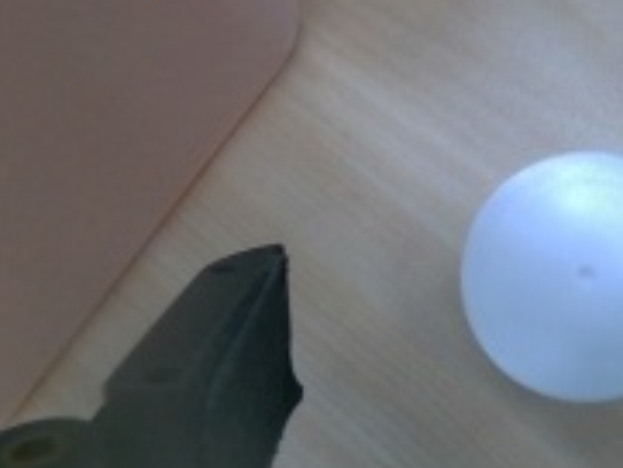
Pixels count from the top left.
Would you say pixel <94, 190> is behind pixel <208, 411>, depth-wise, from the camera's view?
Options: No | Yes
Yes
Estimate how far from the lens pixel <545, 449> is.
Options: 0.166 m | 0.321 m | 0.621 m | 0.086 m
0.166 m
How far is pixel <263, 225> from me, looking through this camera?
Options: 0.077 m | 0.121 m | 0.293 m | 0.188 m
0.188 m
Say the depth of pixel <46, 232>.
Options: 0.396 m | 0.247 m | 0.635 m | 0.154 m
0.154 m
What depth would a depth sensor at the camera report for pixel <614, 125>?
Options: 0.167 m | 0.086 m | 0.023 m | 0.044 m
0.167 m
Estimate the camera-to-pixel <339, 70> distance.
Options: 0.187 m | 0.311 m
0.187 m
